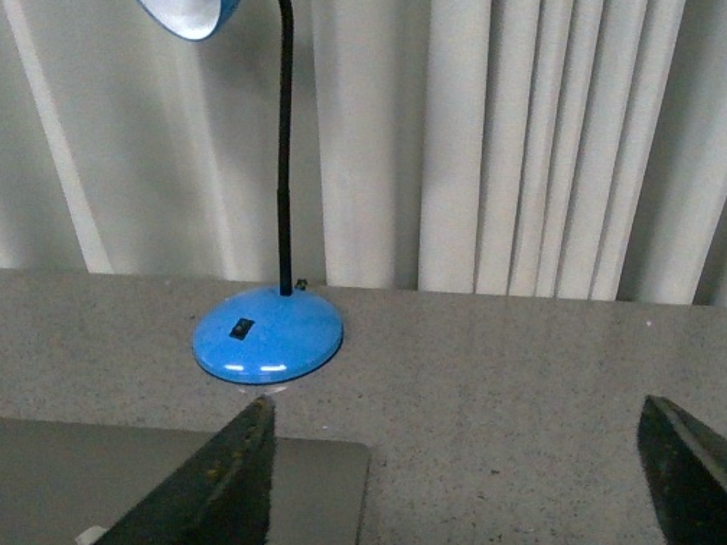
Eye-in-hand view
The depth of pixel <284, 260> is 550 millimetres.
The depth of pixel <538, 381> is 493 millimetres.
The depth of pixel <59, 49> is 550 millimetres.
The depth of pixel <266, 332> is 526 millimetres.
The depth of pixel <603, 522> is 365 millimetres.
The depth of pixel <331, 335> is 541 millimetres.
